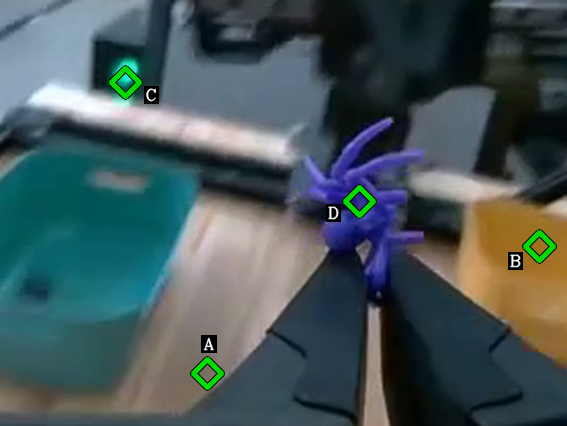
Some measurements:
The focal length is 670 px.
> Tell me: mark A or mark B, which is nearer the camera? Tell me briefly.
The nearer to the camera, of mark A and mark B, is mark A.
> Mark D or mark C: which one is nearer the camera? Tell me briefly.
Comparing mark D with mark C, the nearer to the camera is mark D.
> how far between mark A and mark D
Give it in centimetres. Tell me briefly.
A straight line from mark A to mark D would be 40.7 cm long.
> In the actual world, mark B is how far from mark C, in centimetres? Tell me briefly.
Measured point to point, mark B and mark C are 187.9 cm apart.
